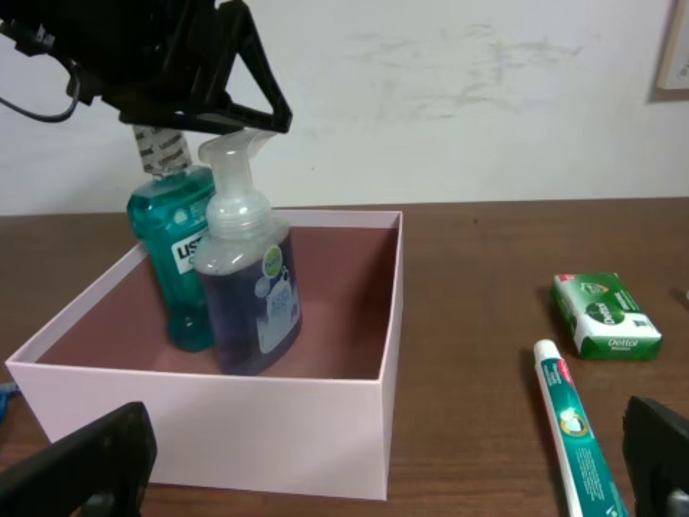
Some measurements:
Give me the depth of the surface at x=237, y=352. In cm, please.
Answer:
34.7 cm
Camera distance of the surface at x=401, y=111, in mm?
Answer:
568 mm
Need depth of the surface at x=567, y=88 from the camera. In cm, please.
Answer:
54.0 cm
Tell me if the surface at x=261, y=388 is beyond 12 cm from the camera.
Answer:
yes
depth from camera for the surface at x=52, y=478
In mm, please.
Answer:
71 mm
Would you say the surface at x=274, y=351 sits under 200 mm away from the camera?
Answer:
no
